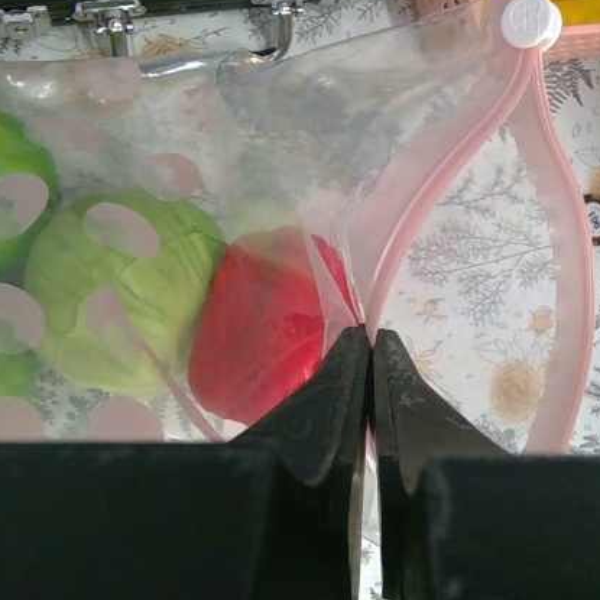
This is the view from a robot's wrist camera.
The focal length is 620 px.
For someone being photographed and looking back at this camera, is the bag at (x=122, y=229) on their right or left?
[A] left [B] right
[B]
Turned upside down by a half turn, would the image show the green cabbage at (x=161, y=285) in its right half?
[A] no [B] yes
[B]
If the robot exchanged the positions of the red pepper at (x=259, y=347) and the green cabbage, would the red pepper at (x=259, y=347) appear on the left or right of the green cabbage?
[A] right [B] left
[B]
